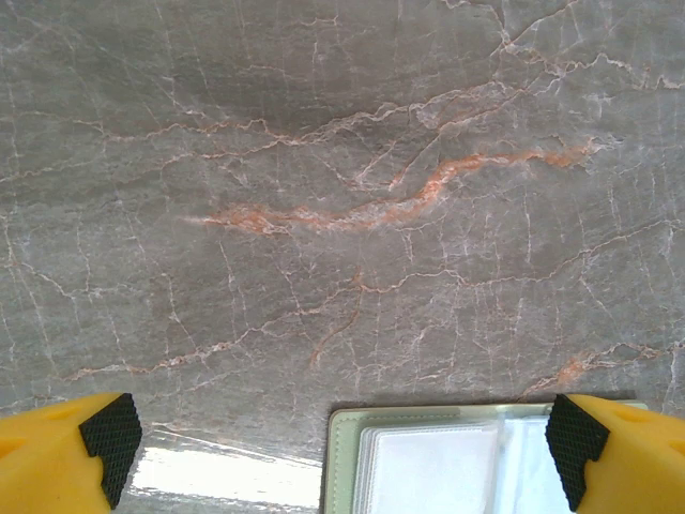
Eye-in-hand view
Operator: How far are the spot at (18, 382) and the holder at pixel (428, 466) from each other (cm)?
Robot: 15.9 centimetres
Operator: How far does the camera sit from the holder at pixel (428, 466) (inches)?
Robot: 6.9 inches
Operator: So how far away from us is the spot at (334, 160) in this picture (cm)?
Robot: 16.3 centimetres
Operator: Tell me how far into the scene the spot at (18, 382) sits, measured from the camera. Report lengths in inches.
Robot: 5.8 inches
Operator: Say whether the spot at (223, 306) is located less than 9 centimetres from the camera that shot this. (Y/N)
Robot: N
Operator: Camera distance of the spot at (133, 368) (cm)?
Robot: 15.5 centimetres
